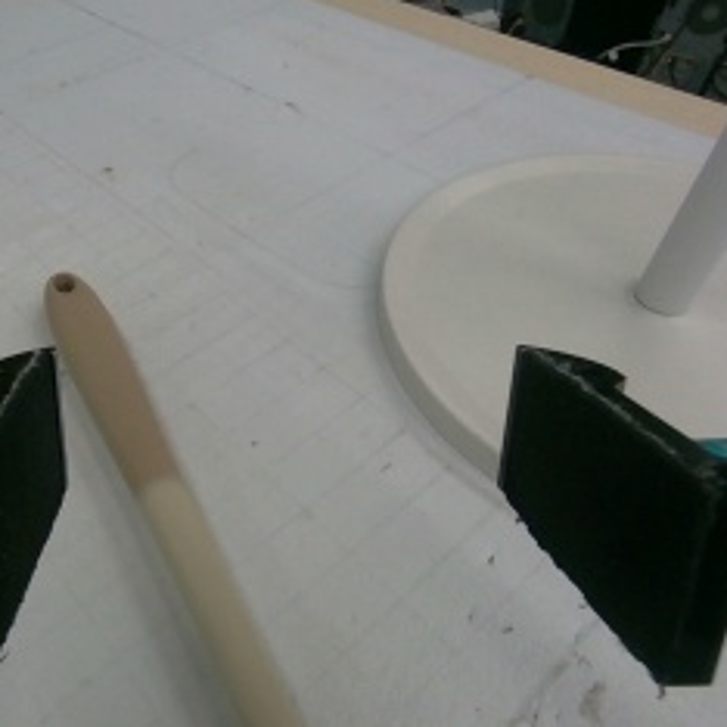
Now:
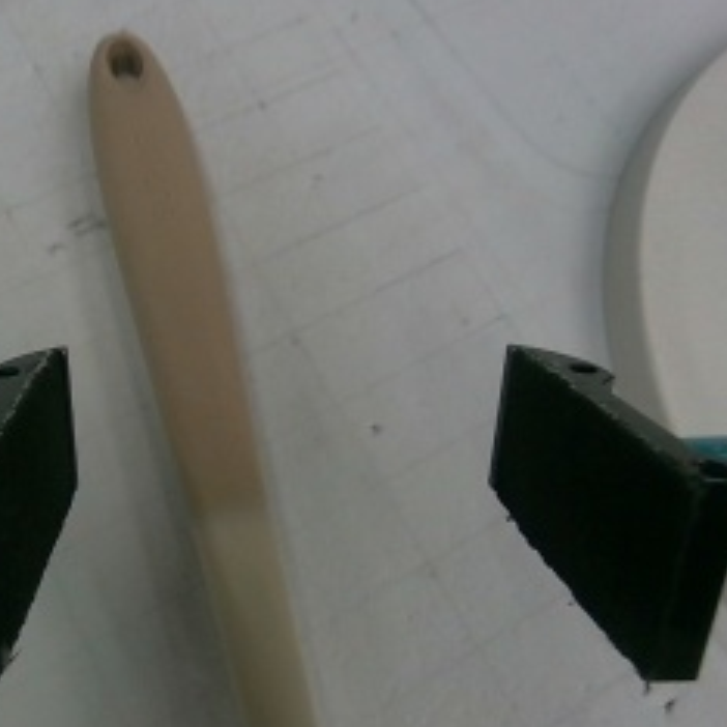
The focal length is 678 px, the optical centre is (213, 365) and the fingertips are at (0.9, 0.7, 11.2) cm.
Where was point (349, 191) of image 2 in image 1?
[213, 325]
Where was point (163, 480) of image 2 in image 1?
[119, 499]
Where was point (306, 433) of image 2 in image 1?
[208, 454]
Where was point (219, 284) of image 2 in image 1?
[137, 382]
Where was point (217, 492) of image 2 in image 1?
[149, 469]
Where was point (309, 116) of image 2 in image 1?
[182, 294]
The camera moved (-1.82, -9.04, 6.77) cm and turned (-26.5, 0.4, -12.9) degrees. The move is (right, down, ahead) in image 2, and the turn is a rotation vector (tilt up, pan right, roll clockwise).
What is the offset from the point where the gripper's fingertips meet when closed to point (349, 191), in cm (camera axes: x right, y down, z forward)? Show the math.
In image 1: (213, 325)
Lens distortion: small
With the camera's turn undone = (213, 325) rotated by (26.5, -0.4, 12.9) degrees = (257, -21)
Disparity in y = -21 - 191 = -212 px
Pixels from centre = -21 - 365 = -386 px
Depth = (focal length * move down - pixels from centre * move ahead) / disparity = (678 * (-9.04) - (-386) * 6.77) / (-212) = (-6129.12 - (-2613.22)) / (-212) = -3515.9 / (-212) = 16.6 cm
Right of the camera = (x - centre x) * depth / focal length = (349 - 213) * 16.6 / 678 = 3.3 cm
Down from the camera = (y - centre y) * depth / focal length = (191 - 365) * 16.6 / 678 = -4.3 cm
Offset = (right, down, depth) - fingertips = (3.3, -4.3, 16.6) - (0.9, 0.7, 11.2) = (2.4, -5.0, 5.4) cm
Would closing now pinch that exact spot? no
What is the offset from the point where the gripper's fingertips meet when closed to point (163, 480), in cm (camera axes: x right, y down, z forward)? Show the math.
In image 1: (119, 499)
Lens distortion: small
With the camera's turn undone = (119, 499) rotated by (26.5, -0.4, 12.9) degrees = (120, 156)
Disparity in y = 156 - 480 = -324 px
Pixels from centre = 156 - 365 = -209 px
Depth = (focal length * move down - pixels from centre * move ahead) / disparity = (678 * (-9.04) - (-209) * 6.77) / (-324) = (-6129.12 - (-1414.93)) / (-324) = -4714.19 / (-324) = 14.5 cm
Right of the camera = (x - centre x) * depth / focal length = (163 - 213) * 14.5 / 678 = -1.1 cm
Down from the camera = (y - centre y) * depth / focal length = (480 - 365) * 14.5 / 678 = 2.5 cm
Offset = (right, down, depth) - fingertips = (-1.1, 2.5, 14.5) - (0.9, 0.7, 11.2) = (-2.0, 1.8, 3.3) cm
Would closing now pinch that exact spot? no
